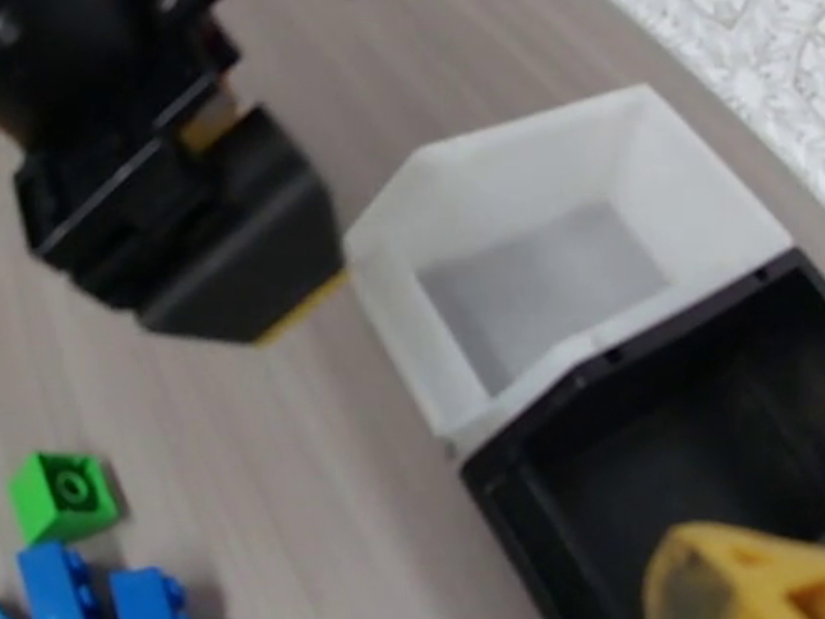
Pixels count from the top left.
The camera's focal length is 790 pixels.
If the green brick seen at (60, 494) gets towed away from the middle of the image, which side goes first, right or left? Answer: Left.
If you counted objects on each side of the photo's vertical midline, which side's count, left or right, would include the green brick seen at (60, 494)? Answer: Left.
